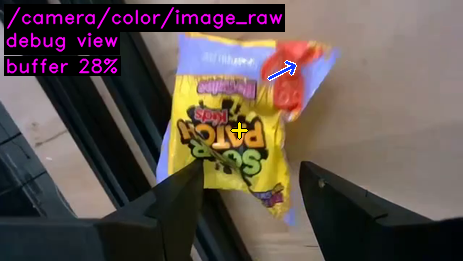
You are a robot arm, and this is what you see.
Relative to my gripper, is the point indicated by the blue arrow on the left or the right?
The point indicated by the blue arrow is positioned to the gripper's right.
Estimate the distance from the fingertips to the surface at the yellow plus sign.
Right now, the surface at the yellow plus sign is 3.0 centimetres from the gripper tips.
